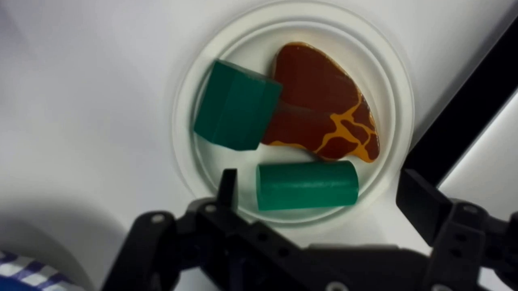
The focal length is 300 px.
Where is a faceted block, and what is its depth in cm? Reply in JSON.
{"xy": [238, 106], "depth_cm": 15.8}
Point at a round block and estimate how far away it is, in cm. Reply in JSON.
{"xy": [307, 185], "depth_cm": 18.8}
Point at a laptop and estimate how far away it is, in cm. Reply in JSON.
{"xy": [477, 105], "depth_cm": 18.9}
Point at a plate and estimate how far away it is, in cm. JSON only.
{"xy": [183, 109], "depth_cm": 17.9}
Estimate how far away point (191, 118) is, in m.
0.181
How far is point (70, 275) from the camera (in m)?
0.206
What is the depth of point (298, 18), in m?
0.173
